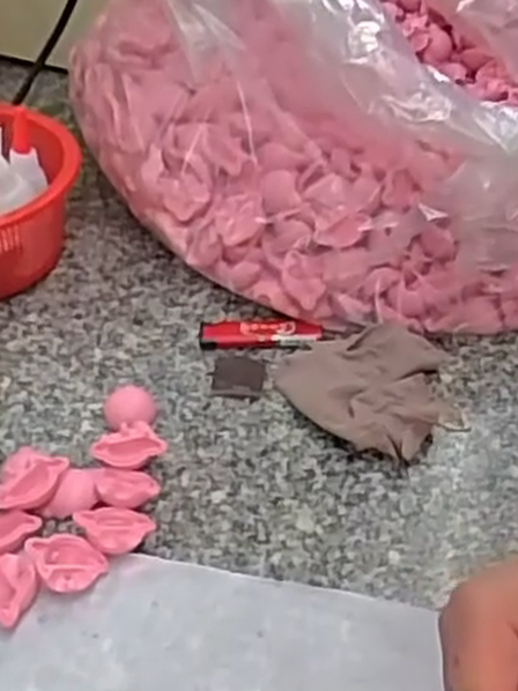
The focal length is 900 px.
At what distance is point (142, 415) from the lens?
52.1 centimetres

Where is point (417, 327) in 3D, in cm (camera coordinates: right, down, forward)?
(10.0, -1.1, 55.5)

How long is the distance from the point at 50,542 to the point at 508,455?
9.77 inches

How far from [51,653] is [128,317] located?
23.4cm

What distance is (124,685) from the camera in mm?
401

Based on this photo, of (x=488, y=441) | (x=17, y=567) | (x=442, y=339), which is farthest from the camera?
(x=442, y=339)

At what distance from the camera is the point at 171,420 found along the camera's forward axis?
1.712ft

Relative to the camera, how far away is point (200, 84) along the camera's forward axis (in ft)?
1.977

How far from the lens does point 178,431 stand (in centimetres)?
51.5

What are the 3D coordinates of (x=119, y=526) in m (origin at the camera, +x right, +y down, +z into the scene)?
(-0.068, 0.091, 0.455)

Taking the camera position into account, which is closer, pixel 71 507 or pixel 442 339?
pixel 71 507

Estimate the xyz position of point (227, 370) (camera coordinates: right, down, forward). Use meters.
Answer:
(-0.018, 0.016, 0.544)

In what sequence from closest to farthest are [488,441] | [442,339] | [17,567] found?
[17,567], [488,441], [442,339]

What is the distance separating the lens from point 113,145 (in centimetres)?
60.4

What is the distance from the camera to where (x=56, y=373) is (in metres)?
0.553

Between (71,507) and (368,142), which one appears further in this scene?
(368,142)

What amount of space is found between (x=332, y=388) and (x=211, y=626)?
155 millimetres

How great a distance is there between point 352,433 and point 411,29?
42.2cm

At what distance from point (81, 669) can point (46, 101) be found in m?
0.529

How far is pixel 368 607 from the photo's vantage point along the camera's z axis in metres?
0.428

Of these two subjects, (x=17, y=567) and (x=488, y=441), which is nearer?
(x=17, y=567)

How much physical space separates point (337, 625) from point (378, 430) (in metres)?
0.111

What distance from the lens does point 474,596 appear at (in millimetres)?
220
